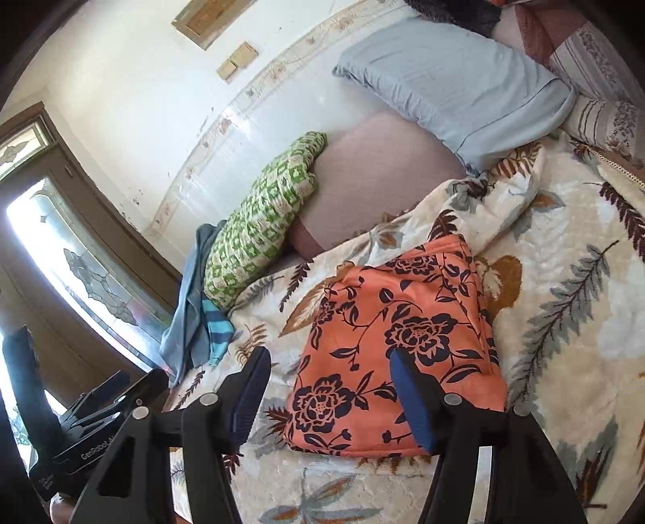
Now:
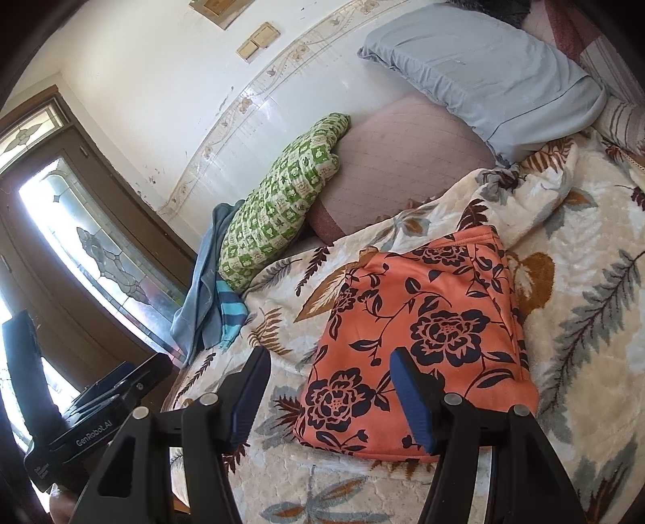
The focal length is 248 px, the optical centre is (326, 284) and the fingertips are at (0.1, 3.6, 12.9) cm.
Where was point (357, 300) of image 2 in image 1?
[336, 312]
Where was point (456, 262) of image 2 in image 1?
[426, 271]
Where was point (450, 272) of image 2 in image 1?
[420, 280]
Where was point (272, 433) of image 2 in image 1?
[264, 442]
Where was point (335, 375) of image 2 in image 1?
[318, 381]
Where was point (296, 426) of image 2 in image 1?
[285, 432]
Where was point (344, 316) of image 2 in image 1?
[324, 327]
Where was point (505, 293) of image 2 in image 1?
[472, 296]
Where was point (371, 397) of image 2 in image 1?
[352, 398]
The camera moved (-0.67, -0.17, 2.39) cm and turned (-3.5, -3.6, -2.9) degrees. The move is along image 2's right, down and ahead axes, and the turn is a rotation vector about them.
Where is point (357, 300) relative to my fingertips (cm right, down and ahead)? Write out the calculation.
Same point in image 1: (336, 312)
Lens distortion: small
Without the rotation = (336, 312) rotated by (3.5, 3.6, 2.9) degrees = (351, 298)
Shift in x = 351 - 357 = -6 px, too small to triangulate
Depth: about 31.7 cm
Right of the camera = (x - centre x) * depth / focal length = (357 - 326) * 31.7 / 248 = 4.0 cm
Down from the camera = (y - centre y) * depth / focal length = (300 - 284) * 31.7 / 248 = 2.0 cm
Offset = (right, down, depth) - fingertips = (4.0, 2.0, 31.7) - (0.1, 3.6, 12.9) = (3.9, -1.6, 18.8) cm
If I closed now, would that point be between the fingertips? no
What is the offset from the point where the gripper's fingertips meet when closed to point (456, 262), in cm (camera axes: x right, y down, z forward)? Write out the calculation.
Same point in image 1: (426, 271)
Lens distortion: too large to triangulate
Depth: about 25.9 cm
Right of the camera: about 15.1 cm
Down from the camera: about -2.5 cm
Offset = (right, down, depth) - fingertips = (15.1, -2.5, 25.9) - (0.1, 3.6, 12.9) = (15.0, -6.1, 13.0) cm
If I closed now, would that point be between the fingertips? no
